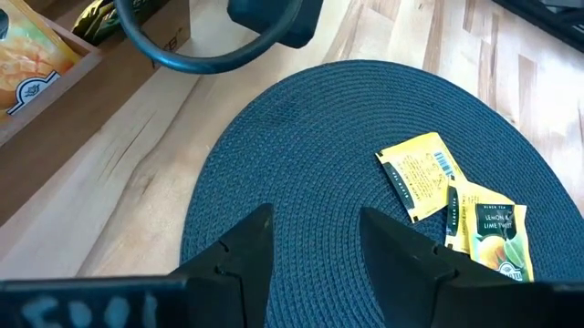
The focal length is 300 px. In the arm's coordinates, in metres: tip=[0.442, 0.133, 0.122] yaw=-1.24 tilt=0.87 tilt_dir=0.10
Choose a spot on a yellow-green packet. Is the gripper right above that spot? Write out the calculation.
Yellow-green packet: pixel (467, 194)
Where the gripper would land: (269, 265)
Offset right in the image ≈ 0.173 m
Offset up in the image ≈ 0.066 m
Image right, in the arm's axes = (cos(yaw), sin(yaw)) = (cos(-1.24), sin(-1.24)) = (0.325, -0.946)
Image up, in the arm's axes = (-sin(yaw), cos(yaw)) = (0.946, 0.325)
Move = offset right × image right + offset up × image up = 0.173 × (0.325, -0.946) + 0.066 × (0.946, 0.325) = (0.119, -0.142) m
Target = tip + move = (0.442, 0.133) + (0.119, -0.142) = (0.561, -0.009) m
Length of the move = √(0.119² + (-0.142)²) = 0.185 m
Lined up (within 0.02 m)? 0.185 ≥ 0.02, so no
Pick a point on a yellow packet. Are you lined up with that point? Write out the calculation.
Yellow packet: pixel (418, 163)
Where the gripper would land: (269, 265)
Offset right in the image ≈ 0.127 m
Offset up in the image ≈ 0.091 m
Image right, in the arm's axes = (cos(yaw), sin(yaw)) = (cos(-1.24), sin(-1.24)) = (0.325, -0.946)
Image up, in the arm's axes = (-sin(yaw), cos(yaw)) = (0.946, 0.325)
Move = offset right × image right + offset up × image up = 0.127 × (0.325, -0.946) + 0.091 × (0.946, 0.325) = (0.127, -0.091) m
Target = tip + move = (0.442, 0.133) + (0.127, -0.091) = (0.569, 0.042) m
Length of the move = √(0.127² + (-0.091)²) = 0.156 m
Lined up (within 0.02 m)? 0.156 ≥ 0.02, so no
